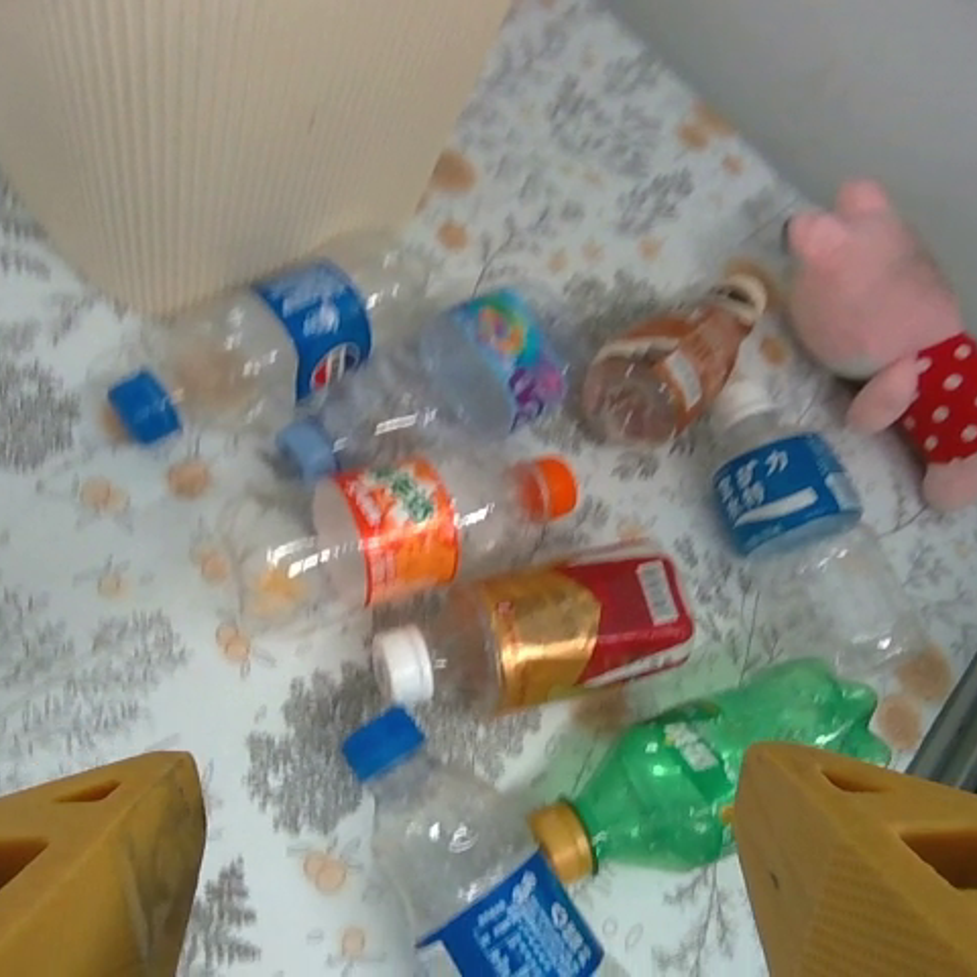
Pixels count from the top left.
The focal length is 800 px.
Query: I'm trying to figure out where the label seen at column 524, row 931 is compared to the tips of the gripper fingers. Can you give me x, y, z in millimetres? The axes follow the camera: x right, y forward, z up.
Result: [22, 171, -112]
